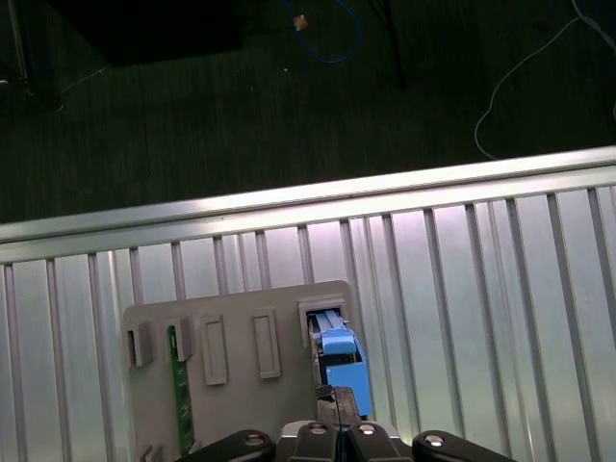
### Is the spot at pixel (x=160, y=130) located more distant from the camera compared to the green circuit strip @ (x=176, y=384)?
yes

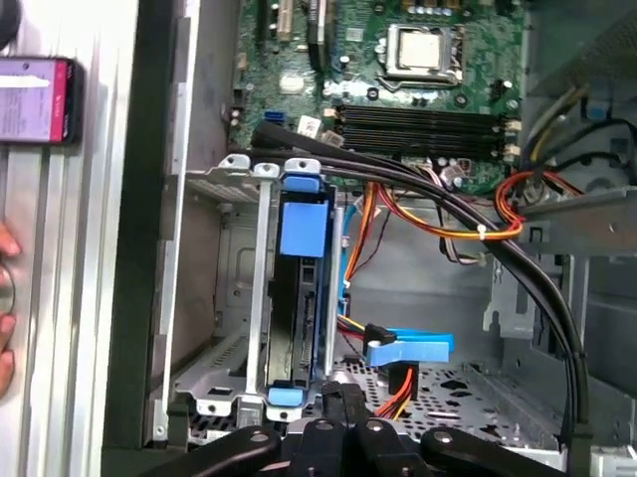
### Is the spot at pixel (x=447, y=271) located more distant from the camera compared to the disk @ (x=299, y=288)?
yes

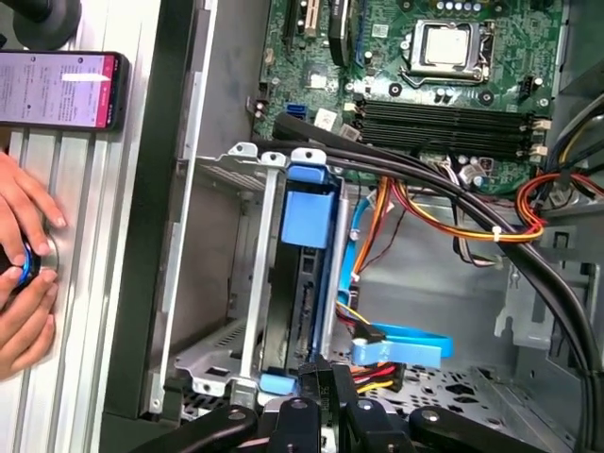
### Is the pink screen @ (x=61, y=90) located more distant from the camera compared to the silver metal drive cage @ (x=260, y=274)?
yes

